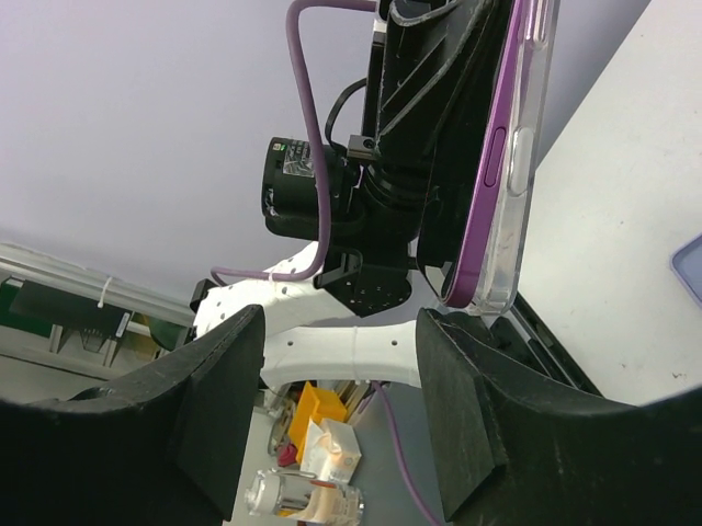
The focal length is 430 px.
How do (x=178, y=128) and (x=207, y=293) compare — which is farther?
(x=178, y=128)

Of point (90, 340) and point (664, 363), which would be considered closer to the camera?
point (664, 363)

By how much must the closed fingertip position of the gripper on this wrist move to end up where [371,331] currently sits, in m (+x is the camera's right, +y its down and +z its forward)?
(0.028, 0.060, 0.340)

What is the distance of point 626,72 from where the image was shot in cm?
54.8

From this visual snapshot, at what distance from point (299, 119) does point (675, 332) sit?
1.653ft

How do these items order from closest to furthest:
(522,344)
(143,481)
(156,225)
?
1. (143,481)
2. (522,344)
3. (156,225)

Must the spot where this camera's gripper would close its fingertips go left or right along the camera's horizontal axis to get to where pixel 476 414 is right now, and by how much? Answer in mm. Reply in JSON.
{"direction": "right", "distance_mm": 27}

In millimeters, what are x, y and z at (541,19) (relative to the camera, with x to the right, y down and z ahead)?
(54, -68, 119)

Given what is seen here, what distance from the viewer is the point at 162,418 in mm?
66

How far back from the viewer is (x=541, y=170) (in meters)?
0.640

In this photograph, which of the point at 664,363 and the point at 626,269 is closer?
the point at 664,363

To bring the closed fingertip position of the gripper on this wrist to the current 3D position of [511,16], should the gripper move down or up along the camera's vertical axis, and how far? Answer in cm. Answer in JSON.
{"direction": "up", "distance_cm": 8.9}

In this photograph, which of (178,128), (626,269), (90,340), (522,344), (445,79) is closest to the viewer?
(445,79)

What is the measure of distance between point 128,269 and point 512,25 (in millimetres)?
704

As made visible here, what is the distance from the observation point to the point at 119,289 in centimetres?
68.4

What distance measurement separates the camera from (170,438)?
69mm

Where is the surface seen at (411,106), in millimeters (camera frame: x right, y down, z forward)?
(25, -62, 172)

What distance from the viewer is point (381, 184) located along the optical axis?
0.258 metres

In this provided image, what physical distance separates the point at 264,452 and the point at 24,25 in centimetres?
259.1

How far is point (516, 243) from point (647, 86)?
0.530 metres

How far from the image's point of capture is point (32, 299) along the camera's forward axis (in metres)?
0.749

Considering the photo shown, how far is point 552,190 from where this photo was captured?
0.602 meters

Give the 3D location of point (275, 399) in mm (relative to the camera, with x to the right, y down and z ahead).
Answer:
(-242, 459, 1433)

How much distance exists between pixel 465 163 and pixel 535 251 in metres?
0.455

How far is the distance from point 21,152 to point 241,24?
35.5 centimetres

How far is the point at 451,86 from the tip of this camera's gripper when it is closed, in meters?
0.095

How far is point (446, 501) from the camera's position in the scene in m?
0.104
